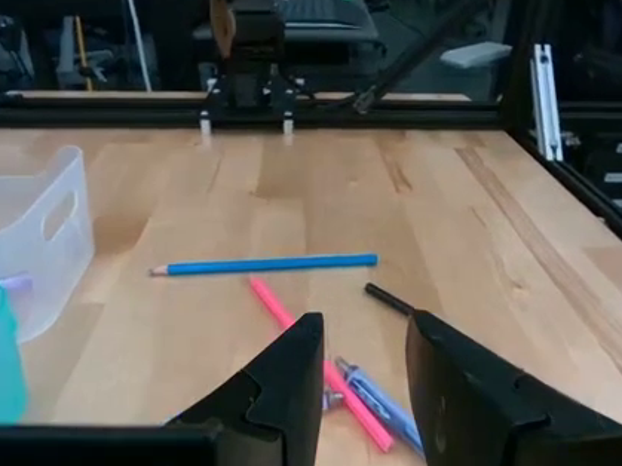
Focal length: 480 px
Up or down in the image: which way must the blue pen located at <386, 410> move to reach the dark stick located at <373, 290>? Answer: up
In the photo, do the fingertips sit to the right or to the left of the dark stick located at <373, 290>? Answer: left
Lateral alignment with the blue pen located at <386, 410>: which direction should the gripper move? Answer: right
